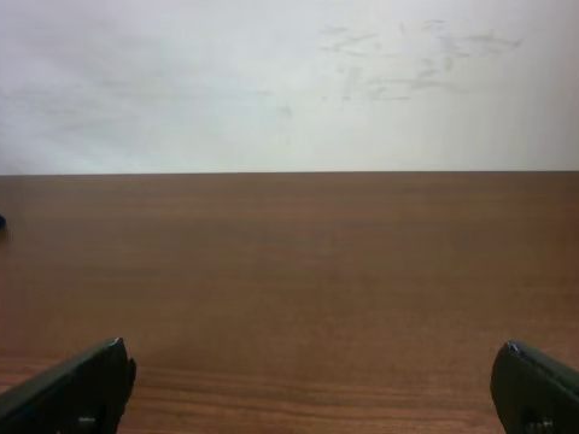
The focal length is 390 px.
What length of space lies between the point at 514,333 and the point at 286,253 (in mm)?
232

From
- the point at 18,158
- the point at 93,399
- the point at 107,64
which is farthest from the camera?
the point at 18,158

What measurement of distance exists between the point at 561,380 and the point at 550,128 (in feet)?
2.000

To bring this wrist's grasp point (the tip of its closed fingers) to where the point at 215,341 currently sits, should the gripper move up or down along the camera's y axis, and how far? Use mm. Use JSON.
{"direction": "down", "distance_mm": 70}

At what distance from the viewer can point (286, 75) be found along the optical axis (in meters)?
0.563

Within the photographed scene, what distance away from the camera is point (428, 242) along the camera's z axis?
0.433 meters

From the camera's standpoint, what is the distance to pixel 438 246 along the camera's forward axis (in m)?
0.427

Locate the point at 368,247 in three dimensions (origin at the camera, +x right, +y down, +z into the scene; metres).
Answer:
(0.089, 0.034, 0.435)

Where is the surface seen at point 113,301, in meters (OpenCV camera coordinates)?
(-0.169, 0.082, 0.387)

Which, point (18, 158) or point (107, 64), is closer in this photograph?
point (107, 64)

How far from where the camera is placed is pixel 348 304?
14.08 inches

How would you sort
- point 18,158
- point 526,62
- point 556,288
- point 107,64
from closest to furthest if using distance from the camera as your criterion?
point 556,288
point 526,62
point 107,64
point 18,158

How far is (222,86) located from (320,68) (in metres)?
0.146

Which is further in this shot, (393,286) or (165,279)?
(165,279)

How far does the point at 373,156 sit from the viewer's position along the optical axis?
1.984 ft

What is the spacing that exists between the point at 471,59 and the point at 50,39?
0.598 meters

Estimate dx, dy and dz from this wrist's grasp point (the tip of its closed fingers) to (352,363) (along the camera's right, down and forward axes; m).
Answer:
(0.044, 0.079, 0.206)

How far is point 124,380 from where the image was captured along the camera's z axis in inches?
3.73

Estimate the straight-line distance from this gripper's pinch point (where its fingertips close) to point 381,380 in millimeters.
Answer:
219

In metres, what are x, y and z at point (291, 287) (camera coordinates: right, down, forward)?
(0.002, 0.069, 0.384)

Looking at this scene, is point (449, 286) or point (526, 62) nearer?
point (449, 286)

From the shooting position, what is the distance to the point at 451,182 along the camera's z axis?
0.562 m

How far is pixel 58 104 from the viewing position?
625mm

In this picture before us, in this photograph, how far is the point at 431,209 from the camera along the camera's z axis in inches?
19.63

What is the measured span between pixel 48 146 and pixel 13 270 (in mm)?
294

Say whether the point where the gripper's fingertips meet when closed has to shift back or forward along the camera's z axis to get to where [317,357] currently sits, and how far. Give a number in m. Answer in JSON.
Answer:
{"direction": "forward", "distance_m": 0.213}

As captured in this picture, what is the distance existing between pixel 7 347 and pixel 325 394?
0.273m
